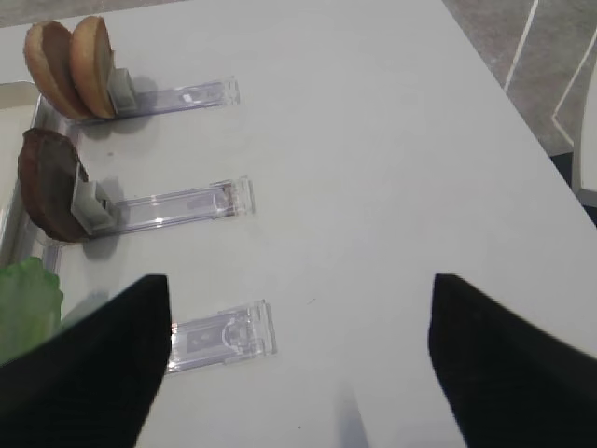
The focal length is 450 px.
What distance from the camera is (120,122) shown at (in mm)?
478

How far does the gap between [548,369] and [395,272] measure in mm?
285

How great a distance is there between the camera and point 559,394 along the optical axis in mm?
66

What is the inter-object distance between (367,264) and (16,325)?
0.788 ft

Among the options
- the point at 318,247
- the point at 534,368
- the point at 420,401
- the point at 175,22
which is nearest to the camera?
the point at 534,368

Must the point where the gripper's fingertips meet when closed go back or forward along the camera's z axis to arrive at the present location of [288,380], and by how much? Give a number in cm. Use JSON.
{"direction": "forward", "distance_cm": 18.9}

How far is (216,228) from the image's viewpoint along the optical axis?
0.391 metres

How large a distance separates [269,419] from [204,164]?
0.779 ft

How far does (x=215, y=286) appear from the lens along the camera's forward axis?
0.358 m

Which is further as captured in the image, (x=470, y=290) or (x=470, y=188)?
(x=470, y=188)

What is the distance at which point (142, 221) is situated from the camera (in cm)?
39.9

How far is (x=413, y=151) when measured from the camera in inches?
16.94

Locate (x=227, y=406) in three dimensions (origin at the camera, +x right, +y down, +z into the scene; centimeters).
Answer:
(-4.9, 13.0, 30.4)

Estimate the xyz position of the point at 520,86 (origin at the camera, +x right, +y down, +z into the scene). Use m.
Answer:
(0.844, -0.474, 1.763)

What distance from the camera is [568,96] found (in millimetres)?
1714

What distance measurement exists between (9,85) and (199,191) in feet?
0.839

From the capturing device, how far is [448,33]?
540 millimetres

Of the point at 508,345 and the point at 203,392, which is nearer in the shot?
the point at 508,345

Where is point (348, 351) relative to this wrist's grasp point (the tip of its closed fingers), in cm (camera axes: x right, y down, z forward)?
(3.4, 7.4, 19.8)

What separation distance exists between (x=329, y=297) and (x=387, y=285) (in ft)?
0.149

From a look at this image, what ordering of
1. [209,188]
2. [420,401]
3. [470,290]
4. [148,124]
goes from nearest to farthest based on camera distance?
1. [470,290]
2. [420,401]
3. [209,188]
4. [148,124]

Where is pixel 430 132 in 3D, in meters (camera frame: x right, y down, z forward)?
(0.126, -0.076, 0.444)

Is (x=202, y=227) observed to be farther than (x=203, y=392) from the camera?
Yes

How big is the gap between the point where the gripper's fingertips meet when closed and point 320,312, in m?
0.223

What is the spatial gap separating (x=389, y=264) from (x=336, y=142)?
0.466 feet

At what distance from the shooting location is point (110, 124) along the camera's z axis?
0.477m

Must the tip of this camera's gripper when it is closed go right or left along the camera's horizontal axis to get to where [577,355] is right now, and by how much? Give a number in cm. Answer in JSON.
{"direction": "right", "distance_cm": 4.8}
